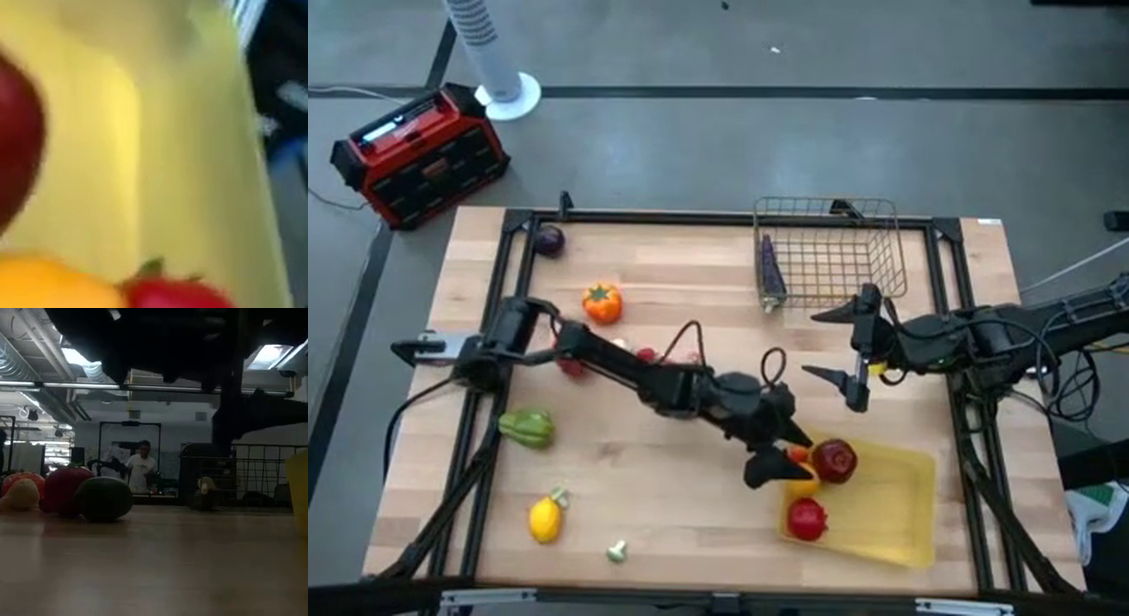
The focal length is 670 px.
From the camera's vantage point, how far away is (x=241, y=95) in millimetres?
304

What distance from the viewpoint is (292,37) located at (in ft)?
1.72

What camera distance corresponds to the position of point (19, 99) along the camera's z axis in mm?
167

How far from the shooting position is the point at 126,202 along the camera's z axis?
11.94 inches

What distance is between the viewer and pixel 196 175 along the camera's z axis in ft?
1.00

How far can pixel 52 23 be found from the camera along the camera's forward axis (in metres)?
0.33

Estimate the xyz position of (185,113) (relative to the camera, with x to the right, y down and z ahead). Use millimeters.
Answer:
(15, -20, 328)

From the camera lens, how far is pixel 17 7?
317 mm

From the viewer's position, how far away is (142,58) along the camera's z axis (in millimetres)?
354

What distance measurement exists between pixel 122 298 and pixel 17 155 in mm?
50

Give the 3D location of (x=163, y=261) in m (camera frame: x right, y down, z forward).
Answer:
(0.003, 0.045, 0.290)

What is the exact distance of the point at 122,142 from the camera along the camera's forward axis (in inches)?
12.66

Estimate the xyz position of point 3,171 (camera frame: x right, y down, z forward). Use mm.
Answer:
(-37, 4, 162)
